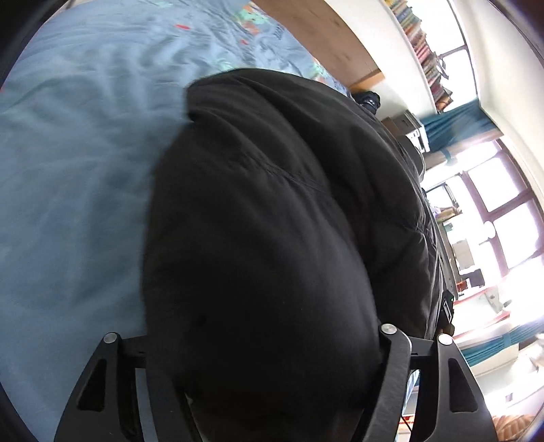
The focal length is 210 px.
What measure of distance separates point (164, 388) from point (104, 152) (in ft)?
0.46

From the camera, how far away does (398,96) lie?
1.46 meters

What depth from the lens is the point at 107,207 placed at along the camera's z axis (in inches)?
3.90

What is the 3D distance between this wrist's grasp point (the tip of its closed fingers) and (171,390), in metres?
0.09

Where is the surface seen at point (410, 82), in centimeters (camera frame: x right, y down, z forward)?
(127.8, -140.7, 128.9)

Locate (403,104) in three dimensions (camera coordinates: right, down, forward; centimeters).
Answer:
(129.9, -128.6, 154.4)

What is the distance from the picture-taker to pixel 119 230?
104 mm

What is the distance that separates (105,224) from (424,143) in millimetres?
2450

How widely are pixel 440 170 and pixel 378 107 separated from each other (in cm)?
104.2

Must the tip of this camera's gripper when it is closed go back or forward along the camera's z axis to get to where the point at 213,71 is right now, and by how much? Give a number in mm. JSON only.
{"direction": "forward", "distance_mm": 164}

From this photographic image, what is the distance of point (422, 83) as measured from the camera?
4.144ft

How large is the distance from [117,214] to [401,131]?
7.360 feet

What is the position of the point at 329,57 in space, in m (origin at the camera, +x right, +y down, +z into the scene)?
(0.418, -1.350, 1.169)

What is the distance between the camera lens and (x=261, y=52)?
59.4 centimetres

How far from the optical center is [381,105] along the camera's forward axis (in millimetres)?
1593

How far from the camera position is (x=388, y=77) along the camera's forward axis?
128.9 cm

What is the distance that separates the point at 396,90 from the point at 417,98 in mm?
286

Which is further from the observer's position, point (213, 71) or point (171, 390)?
point (213, 71)

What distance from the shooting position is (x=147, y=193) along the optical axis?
0.12m

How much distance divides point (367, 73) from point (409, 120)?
670 mm

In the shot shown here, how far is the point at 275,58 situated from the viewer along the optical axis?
0.69 metres
